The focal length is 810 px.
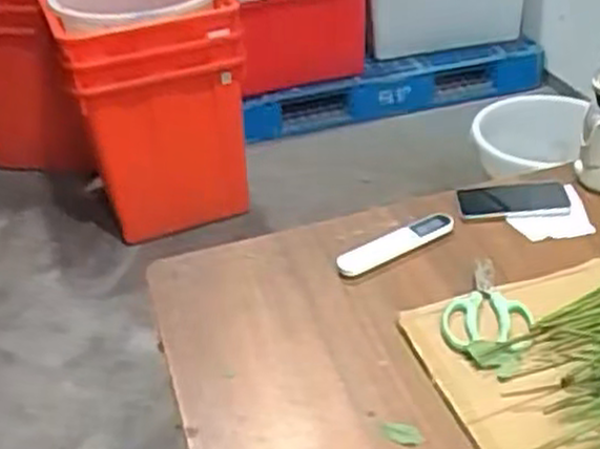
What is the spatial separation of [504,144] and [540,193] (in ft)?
4.426

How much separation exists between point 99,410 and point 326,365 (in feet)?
3.702

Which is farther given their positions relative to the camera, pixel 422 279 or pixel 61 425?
pixel 61 425

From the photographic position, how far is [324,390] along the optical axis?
0.883m

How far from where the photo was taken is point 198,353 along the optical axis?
0.946m

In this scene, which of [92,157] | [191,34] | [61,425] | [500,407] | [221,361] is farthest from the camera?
[92,157]

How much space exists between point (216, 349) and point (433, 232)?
0.347 meters

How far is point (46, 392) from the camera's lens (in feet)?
6.419

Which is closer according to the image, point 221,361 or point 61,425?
point 221,361

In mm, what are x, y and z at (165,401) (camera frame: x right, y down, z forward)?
(-302, 401, 1864)

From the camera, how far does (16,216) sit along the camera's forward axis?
8.875ft

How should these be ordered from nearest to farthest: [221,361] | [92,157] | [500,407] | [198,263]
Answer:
[500,407] → [221,361] → [198,263] → [92,157]

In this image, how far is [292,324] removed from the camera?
3.225 feet

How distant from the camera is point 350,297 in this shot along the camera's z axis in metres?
1.006

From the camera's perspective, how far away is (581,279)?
1.017 metres

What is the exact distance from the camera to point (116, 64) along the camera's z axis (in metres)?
2.262

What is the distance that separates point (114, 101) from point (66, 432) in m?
0.882

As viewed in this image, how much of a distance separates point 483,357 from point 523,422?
0.297 ft

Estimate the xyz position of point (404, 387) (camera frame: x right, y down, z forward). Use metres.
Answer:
(0.112, 0.175, 0.858)

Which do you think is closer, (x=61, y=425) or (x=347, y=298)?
(x=347, y=298)

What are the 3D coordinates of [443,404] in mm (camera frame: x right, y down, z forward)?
(149, 187, 826)

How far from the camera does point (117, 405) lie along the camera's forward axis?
1.895 m

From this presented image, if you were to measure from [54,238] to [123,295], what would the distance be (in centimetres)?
43.6
